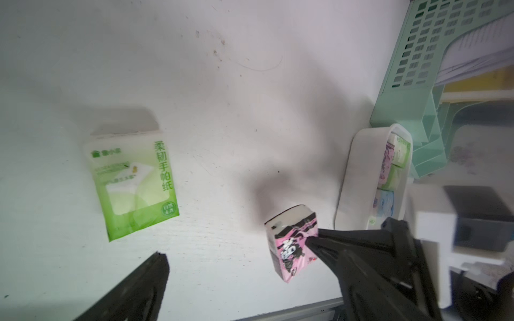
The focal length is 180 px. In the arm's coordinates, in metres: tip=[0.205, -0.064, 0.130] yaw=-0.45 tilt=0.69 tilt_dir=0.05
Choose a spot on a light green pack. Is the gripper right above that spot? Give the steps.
Light green pack: pixel (127, 159)
Where the gripper would land: (187, 193)
Gap right in the image ≈ -0.050 m
Gap up in the image ≈ 0.043 m
Image right, in the arm's axes = (cos(yaw), sin(yaw)) = (cos(-0.45), sin(-0.45)) = (0.900, -0.435)
Image up, in the arm's axes = (-sin(yaw), cos(yaw)) = (0.435, 0.900)
Move = gap right × image right + gap up × image up = -0.050 × (0.900, -0.435) + 0.043 × (0.435, 0.900) = (-0.026, 0.060) m
Goal = tip + move = (0.205, -0.064) + (-0.026, 0.060) = (0.179, -0.004) m
Distance to move = √((-0.026)² + 0.060²) = 0.065 m
Lined up (within 0.02 m)? 0.065 ≥ 0.02, so no
